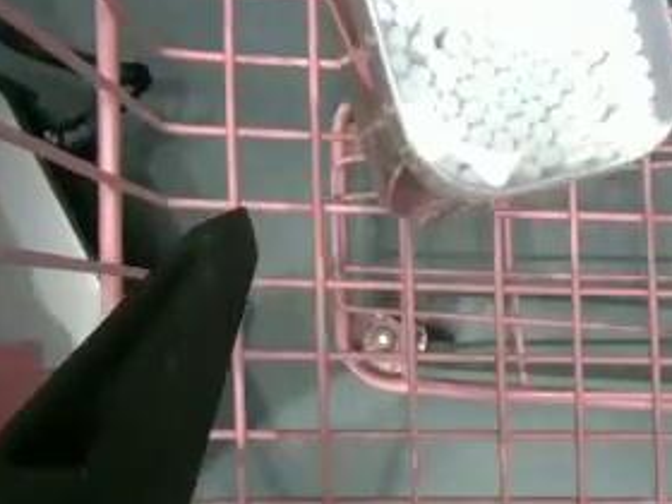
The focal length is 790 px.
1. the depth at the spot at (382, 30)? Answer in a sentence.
From where the picture was taken, the spot at (382, 30) is about 17.9 cm away.
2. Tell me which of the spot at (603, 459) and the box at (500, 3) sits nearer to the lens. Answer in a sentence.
Weighing the spot at (603, 459) against the box at (500, 3) for camera distance, the nearer is the box at (500, 3).
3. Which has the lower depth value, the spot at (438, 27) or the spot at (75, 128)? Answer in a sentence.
Of the spot at (438, 27) and the spot at (75, 128), nearest the camera position is the spot at (438, 27).
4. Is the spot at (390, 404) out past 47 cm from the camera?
yep
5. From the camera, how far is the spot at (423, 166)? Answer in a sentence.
The estimated depth of the spot at (423, 166) from the camera is 18.2 cm.
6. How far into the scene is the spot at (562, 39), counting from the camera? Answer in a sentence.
In camera coordinates, the spot at (562, 39) has a depth of 17.6 cm.
